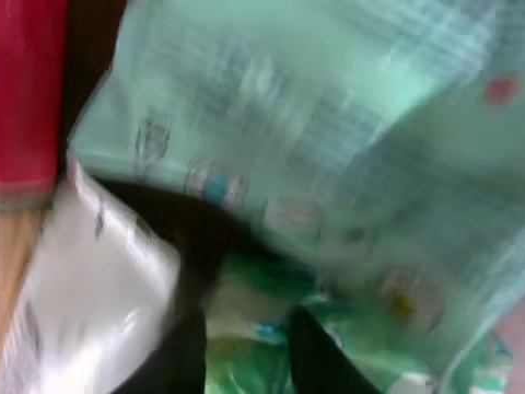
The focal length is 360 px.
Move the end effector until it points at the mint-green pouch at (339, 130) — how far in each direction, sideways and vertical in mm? 19 millimetres right / 53 millimetres up.
